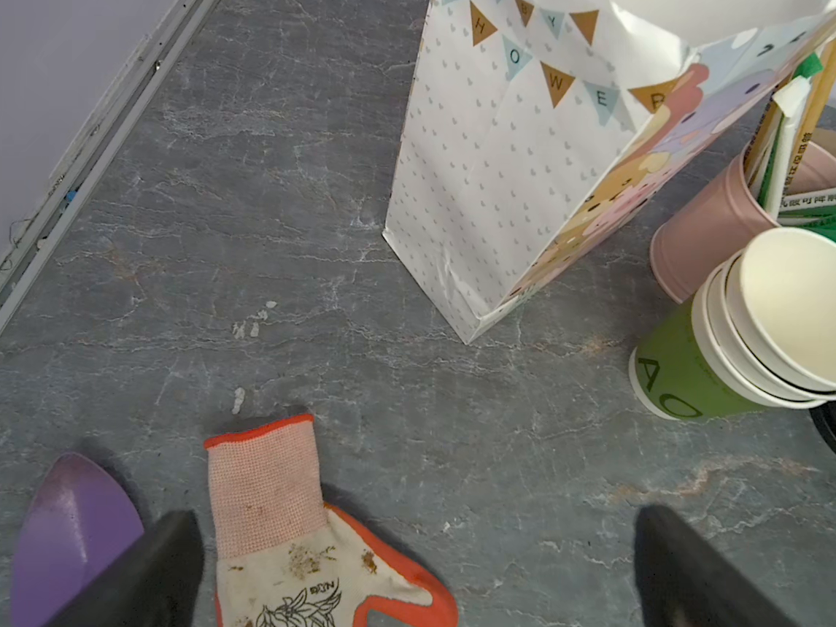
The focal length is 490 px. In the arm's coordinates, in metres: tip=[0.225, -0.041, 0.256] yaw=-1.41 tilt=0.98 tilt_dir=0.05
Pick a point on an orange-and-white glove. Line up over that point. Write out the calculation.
Orange-and-white glove: at (308, 572)
Going straight down, the gripper lands at: (342, 547)
Offset right in the picture ≈ -0.019 m
Offset up in the picture ≈ -0.012 m
Picture right, in the arm's axes = (cos(yaw), sin(yaw)) = (cos(-1.41), sin(-1.41)) = (0.160, -0.987)
Picture up, in the arm's axes = (-sin(yaw), cos(yaw)) = (0.987, 0.160)
Move = offset right × picture right + offset up × picture up = -0.019 × (0.160, -0.987) + (-0.012) × (0.987, 0.160) = (-0.015, 0.017) m
Goal = tip + move = (0.225, -0.041) + (-0.015, 0.017) = (0.210, -0.024) m
Length of the move = √((-0.015)² + 0.017²) = 0.023 m
Lined up before moving (within 0.02 m)? 0.023 ≥ 0.02, so no
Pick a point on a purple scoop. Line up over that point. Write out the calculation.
Purple scoop: at (80, 527)
Going straight down, the gripper lands at: (342, 547)
Offset right in the picture ≈ -0.153 m
Offset up in the picture ≈ 0.010 m
Picture right, in the arm's axes = (cos(yaw), sin(yaw)) = (cos(-1.41), sin(-1.41)) = (0.160, -0.987)
Picture up, in the arm's axes = (-sin(yaw), cos(yaw)) = (0.987, 0.160)
Move = offset right × picture right + offset up × picture up = -0.153 × (0.160, -0.987) + 0.010 × (0.987, 0.160) = (-0.015, 0.153) m
Goal = tip + move = (0.225, -0.041) + (-0.015, 0.153) = (0.210, 0.112) m
Length of the move = √((-0.015)² + 0.153²) = 0.154 m
Lined up before moving (within 0.02 m)? 0.154 ≥ 0.02, so no
